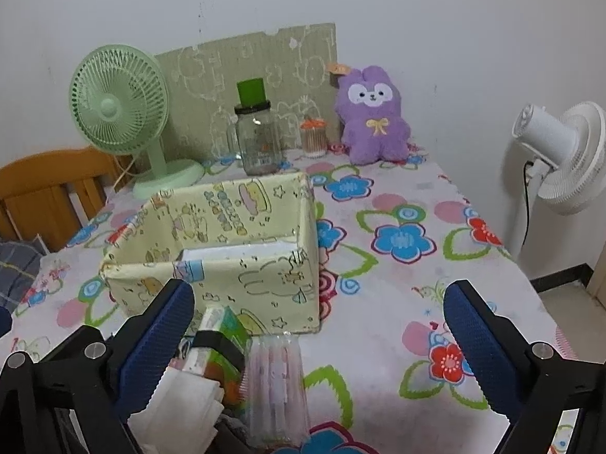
the purple plush rabbit width across: 0.123 m
the folded white cloth depth from viewpoint: 0.154 m
shallower of the pale yellow cartoon-print fabric box and the purple plush rabbit: The pale yellow cartoon-print fabric box
the white floor fan depth from viewpoint: 0.564 m
